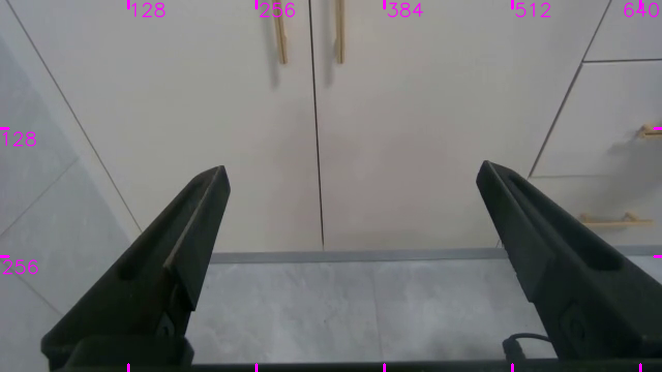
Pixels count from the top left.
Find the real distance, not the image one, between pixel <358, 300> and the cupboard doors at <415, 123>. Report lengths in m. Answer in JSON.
{"answer_m": 0.44}
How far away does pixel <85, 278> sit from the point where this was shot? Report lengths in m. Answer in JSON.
{"answer_m": 0.61}
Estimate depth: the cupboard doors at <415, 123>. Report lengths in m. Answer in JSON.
{"answer_m": 0.55}
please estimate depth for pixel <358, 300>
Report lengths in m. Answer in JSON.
{"answer_m": 0.79}
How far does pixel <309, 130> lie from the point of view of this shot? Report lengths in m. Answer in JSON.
{"answer_m": 0.56}
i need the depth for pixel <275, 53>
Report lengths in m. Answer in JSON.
{"answer_m": 0.48}
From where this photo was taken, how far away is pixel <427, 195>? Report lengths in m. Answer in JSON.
{"answer_m": 0.66}
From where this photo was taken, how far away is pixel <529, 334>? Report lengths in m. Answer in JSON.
{"answer_m": 0.72}
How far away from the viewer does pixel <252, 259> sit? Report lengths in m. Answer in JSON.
{"answer_m": 0.87}
